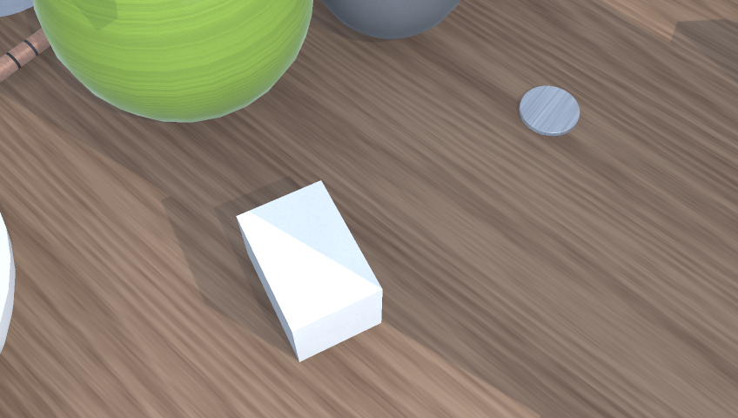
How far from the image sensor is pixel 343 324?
206mm

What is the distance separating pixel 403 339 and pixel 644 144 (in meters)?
0.107

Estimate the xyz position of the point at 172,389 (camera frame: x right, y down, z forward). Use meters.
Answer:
(-0.055, 0.050, 0.210)

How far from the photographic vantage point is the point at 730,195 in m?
0.241

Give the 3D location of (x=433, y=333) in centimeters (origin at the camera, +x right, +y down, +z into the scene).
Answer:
(1.9, 3.6, 21.8)

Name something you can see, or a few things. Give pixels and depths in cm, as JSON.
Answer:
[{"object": "coin", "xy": [549, 111], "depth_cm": 25.6}]

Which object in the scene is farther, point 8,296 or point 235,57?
point 235,57

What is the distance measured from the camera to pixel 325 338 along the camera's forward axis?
0.208 metres

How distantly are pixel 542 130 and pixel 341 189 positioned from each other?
0.070 meters

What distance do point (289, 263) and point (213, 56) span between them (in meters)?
0.061

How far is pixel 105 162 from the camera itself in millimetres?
248

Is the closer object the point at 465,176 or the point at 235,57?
the point at 235,57

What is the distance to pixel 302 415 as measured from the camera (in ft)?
0.675

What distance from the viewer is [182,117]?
0.227 meters

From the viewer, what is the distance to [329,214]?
21.0cm

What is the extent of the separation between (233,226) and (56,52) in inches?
2.88

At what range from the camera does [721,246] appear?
0.761 feet

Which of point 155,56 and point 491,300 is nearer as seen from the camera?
point 155,56
